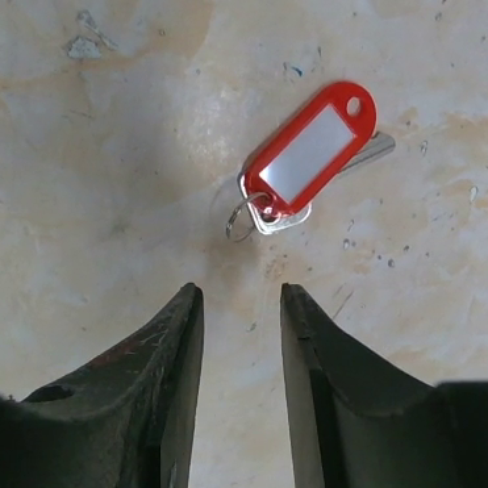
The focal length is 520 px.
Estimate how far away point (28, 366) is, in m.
0.15
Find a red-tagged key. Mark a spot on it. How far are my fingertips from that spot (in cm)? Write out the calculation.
Where the fingertips would meet: pixel (244, 292), depth ≈ 14.9 cm
Red-tagged key: pixel (308, 151), depth ≈ 15.9 cm
Forward = object depth - fingertip depth = 15.9 - 14.9 = 1.0 cm
Right of the fingertips ≈ 1.9 cm
Down from the fingertips ≈ -4.2 cm
Distance = √(forward² + right² + down²) = √(1.0² + 1.9² + (-4.2)²) = 4.7 cm
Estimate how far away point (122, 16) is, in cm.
13.0
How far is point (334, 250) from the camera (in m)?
0.17
